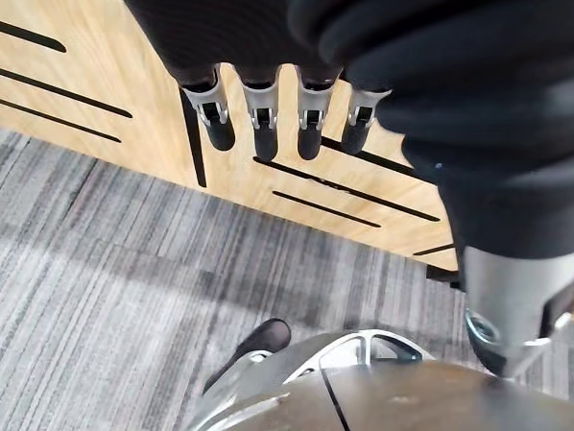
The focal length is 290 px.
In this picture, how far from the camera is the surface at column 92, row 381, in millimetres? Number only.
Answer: 550
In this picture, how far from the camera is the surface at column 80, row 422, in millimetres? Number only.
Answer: 528
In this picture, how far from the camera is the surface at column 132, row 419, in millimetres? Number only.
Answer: 544
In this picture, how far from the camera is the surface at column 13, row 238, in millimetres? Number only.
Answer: 596
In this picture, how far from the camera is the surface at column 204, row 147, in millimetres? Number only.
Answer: 448
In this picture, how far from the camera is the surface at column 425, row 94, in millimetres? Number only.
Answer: 56
